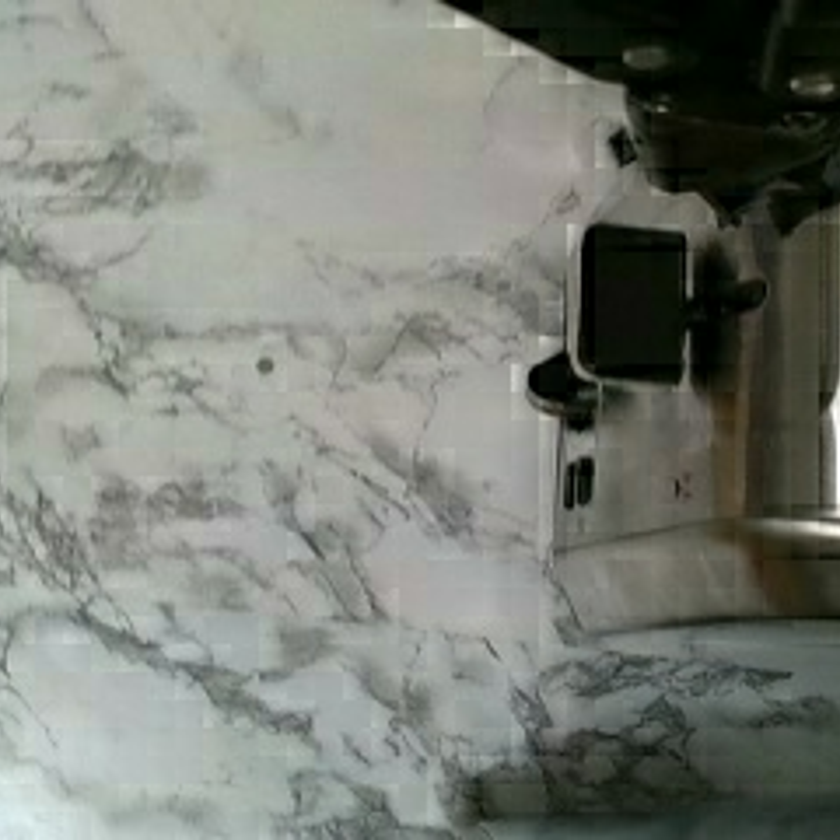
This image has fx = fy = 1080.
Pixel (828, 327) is 18 centimeters above the countertop.
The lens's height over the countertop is 39 centimeters.
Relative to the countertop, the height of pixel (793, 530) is 17 centimeters.
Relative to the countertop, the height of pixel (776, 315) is 17 centimeters.
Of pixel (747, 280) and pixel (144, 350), pixel (144, 350) is lower.
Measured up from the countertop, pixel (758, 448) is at 17 centimeters.
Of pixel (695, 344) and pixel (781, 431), pixel (781, 431) is higher.
